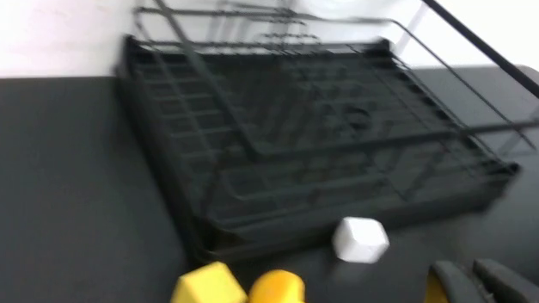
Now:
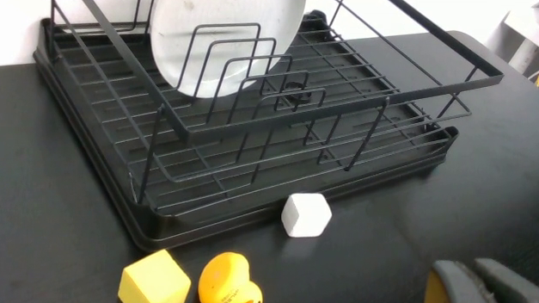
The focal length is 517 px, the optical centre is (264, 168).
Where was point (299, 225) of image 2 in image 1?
[352, 250]
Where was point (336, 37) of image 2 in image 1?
[402, 66]
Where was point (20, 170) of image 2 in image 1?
[93, 175]
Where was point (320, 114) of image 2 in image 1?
[382, 144]
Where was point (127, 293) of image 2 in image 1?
[181, 301]
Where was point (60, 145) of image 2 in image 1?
[131, 154]
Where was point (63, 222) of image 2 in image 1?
[128, 227]
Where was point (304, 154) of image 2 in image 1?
[363, 180]
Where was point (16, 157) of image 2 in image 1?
[91, 162]
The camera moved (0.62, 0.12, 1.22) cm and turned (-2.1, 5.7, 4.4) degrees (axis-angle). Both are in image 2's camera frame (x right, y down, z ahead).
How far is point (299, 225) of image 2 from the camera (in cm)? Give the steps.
Match in image 1: (352, 250)
Lens distortion: small
Without the rotation = (352, 250) rotated by (2.1, -5.7, -4.4) degrees = (305, 225)
Parallax in x = 305 - 299 = 6 px, too small to triangulate
Estimated depth ≈ 48.9 cm
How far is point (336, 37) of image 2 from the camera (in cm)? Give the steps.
Match in image 1: (402, 66)
Lens distortion: small
Without the rotation = (402, 66) rotated by (2.1, -5.7, -4.4) degrees = (340, 40)
Parallax in x = 340 - 336 = 4 px, too small to triangulate
Estimated depth ≈ 86.3 cm
